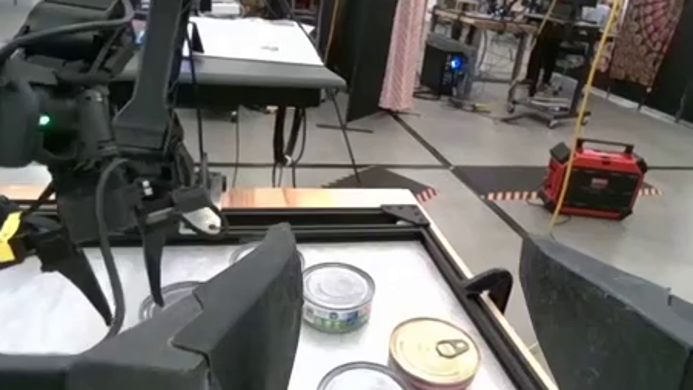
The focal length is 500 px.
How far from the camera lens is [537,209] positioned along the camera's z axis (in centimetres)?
288.3

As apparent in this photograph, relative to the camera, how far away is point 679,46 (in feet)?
16.19

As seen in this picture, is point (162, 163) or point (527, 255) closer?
point (527, 255)

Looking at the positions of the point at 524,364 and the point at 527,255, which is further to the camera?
the point at 524,364

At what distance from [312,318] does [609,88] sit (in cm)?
616.6

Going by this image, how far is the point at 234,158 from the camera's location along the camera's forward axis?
2930mm

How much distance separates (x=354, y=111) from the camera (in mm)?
3827

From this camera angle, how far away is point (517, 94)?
508.7 cm

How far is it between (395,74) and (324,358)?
11.809 ft

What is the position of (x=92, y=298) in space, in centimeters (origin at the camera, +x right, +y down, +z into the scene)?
(-22.2, 9.0, 45.0)

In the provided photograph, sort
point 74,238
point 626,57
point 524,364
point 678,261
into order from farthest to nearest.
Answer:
point 626,57 > point 678,261 > point 524,364 > point 74,238

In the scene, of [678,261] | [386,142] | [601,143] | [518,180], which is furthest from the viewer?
[386,142]

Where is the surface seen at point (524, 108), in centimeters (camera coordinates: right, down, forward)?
(175.9, -85.6, 476.5)

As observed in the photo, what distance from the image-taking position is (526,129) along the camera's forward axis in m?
4.34

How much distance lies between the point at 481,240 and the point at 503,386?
2070 millimetres

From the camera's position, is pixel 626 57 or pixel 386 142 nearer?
pixel 386 142

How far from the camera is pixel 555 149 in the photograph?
280.5 centimetres

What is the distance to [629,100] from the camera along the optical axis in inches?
215.32

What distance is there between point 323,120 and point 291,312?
3.88m

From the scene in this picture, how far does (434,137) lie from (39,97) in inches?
144.62

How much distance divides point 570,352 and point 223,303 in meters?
0.06

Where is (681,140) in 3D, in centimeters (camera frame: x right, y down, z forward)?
(322.5, -52.2, 456.3)

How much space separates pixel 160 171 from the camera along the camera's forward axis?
1.985 ft
